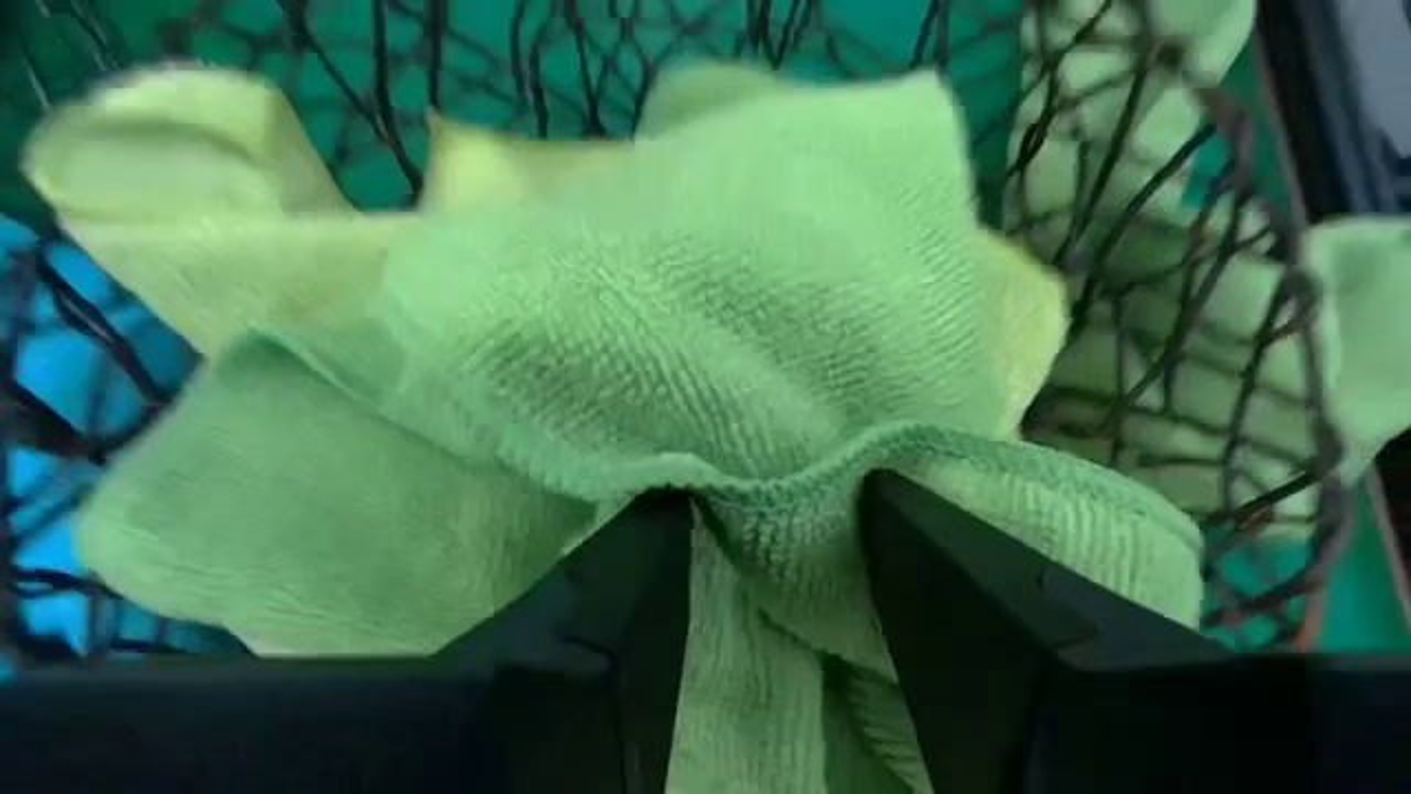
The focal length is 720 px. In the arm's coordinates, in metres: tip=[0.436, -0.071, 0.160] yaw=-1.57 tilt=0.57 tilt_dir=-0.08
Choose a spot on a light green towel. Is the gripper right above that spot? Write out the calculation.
Light green towel: at (660, 378)
Going straight down, the gripper lands at: (773, 517)
Gap right in the picture ≈ -0.018 m
Gap up in the picture ≈ 0.019 m
Picture right, in the arm's axes = (cos(yaw), sin(yaw)) = (cos(-1.57), sin(-1.57)) = (0.001, -1.000)
Picture up, in the arm's axes = (-sin(yaw), cos(yaw)) = (1.000, 0.001)
Move = gap right · picture right + gap up · picture up = -0.018 · (0.001, -1.000) + 0.019 · (1.000, 0.001) = (0.019, 0.018) m
Target = tip + move = (0.436, -0.071) + (0.019, 0.018) = (0.455, -0.053) m
Length of the move = √(0.019² + 0.018²) = 0.026 m
Lined up (within 0.02 m)? 0.026 ≥ 0.02, so no
